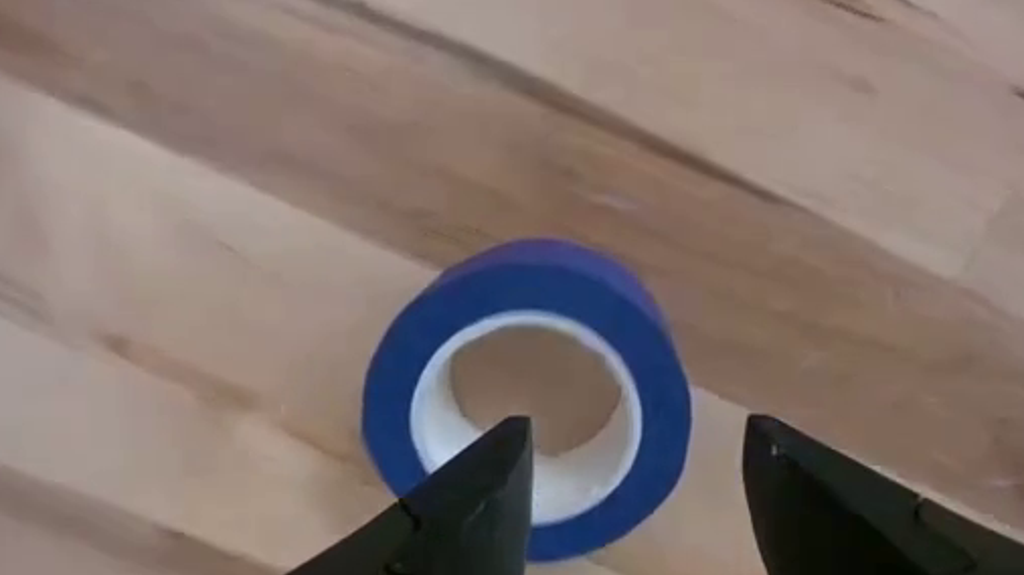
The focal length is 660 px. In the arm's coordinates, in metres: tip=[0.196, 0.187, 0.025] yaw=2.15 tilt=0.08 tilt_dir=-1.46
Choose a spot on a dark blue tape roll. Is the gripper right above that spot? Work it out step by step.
Dark blue tape roll: at (529, 397)
Spot straight below the gripper: (643, 406)
Error right in the picture ≈ -0.025 m
Error up in the picture ≈ -0.010 m
Picture right, in the arm's axes = (cos(yaw), sin(yaw)) = (cos(2.15), sin(2.15)) = (-0.547, 0.837)
Picture up, in the arm's axes = (-sin(yaw), cos(yaw)) = (-0.837, -0.547)
Move = error right × picture right + error up × picture up = -0.025 × (-0.547, 0.837) + (-0.010) × (-0.837, -0.547) = (0.022, -0.015) m
Goal = tip + move = (0.196, 0.187) + (0.022, -0.015) = (0.218, 0.172) m
Distance to move = √(0.022² + (-0.015)²) = 0.027 m
Lined up (within 0.02 m)? 0.027 ≥ 0.02, so no
